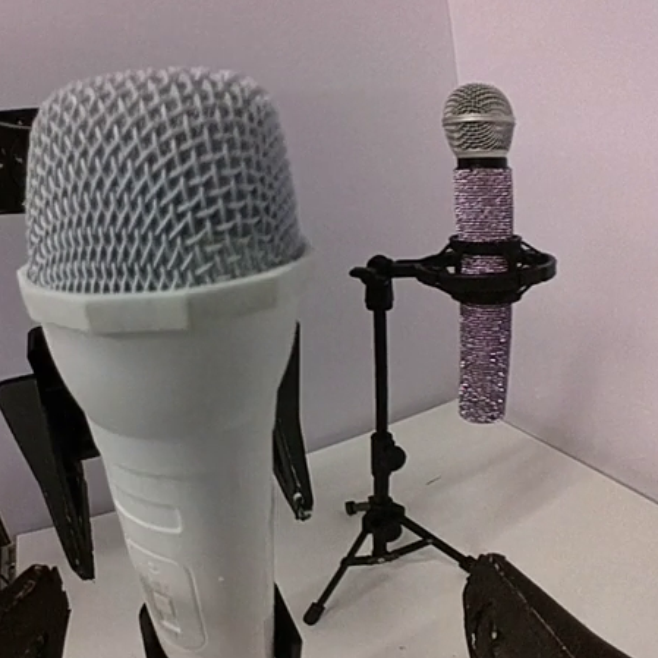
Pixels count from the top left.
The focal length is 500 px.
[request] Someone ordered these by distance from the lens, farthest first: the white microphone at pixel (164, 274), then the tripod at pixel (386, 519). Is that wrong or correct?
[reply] wrong
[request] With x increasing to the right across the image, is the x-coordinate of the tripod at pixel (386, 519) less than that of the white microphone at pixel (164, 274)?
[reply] no
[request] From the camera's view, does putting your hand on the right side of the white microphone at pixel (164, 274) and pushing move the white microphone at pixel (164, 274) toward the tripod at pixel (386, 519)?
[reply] no
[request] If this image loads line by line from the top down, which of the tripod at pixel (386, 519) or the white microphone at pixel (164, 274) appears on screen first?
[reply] the white microphone
